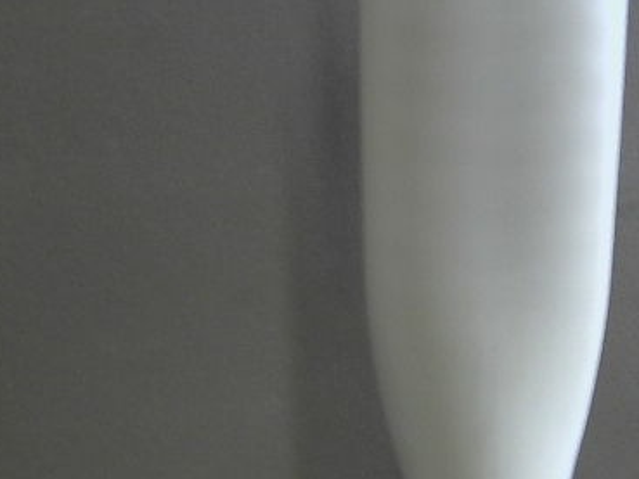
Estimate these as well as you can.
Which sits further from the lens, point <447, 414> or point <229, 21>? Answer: Point <229, 21> is further away.
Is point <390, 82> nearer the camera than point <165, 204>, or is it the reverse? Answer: Point <390, 82>, I think.
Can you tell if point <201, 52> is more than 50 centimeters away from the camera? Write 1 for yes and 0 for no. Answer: 0
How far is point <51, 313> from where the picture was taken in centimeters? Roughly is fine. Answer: The camera is 25 centimeters from point <51, 313>.
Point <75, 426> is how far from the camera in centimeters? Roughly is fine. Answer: Estimated at 25 centimeters.
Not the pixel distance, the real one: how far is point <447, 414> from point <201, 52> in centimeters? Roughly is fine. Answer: Around 16 centimeters.
